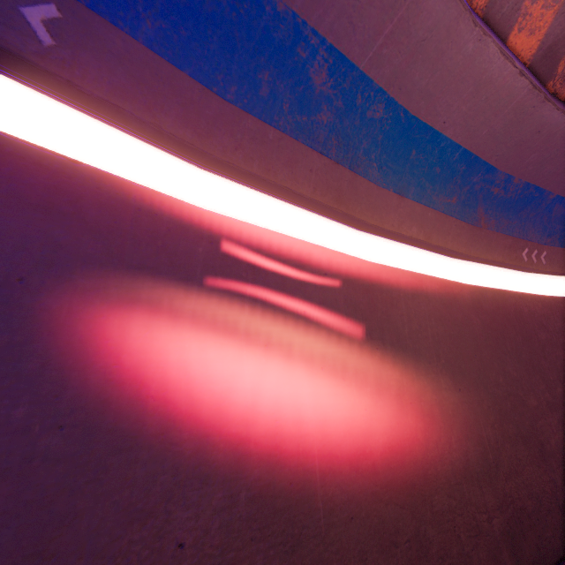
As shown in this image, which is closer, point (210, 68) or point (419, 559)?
point (210, 68)

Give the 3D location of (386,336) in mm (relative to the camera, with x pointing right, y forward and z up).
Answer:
(2121, 5777, -1110)

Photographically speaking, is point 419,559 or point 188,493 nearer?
point 188,493

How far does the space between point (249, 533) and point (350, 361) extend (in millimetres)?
2775

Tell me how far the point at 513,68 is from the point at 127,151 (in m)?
7.52

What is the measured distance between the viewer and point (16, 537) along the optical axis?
2.14 metres

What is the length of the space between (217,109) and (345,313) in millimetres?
3977

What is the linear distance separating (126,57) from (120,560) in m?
5.30

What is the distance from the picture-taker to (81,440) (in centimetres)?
255

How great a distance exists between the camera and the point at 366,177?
6074 millimetres

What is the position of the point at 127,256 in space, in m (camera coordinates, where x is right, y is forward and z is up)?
(-1.81, 3.29, 0.30)

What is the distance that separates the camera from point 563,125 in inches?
278

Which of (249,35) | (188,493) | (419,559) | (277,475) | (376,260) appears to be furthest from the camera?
(376,260)

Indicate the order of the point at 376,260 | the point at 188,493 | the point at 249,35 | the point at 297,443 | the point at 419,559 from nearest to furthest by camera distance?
the point at 188,493 < the point at 297,443 < the point at 249,35 < the point at 419,559 < the point at 376,260

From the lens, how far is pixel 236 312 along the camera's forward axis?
398 centimetres

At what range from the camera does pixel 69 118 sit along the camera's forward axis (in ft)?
11.6

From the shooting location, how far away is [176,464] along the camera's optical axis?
117 inches

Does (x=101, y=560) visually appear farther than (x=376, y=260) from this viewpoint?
No

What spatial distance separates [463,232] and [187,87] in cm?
765

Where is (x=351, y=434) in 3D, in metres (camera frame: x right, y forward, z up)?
(1.10, 4.47, -2.41)

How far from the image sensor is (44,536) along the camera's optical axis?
2.23m

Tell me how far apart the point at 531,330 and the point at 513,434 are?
11.6 ft

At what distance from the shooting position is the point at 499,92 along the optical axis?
19.8 feet
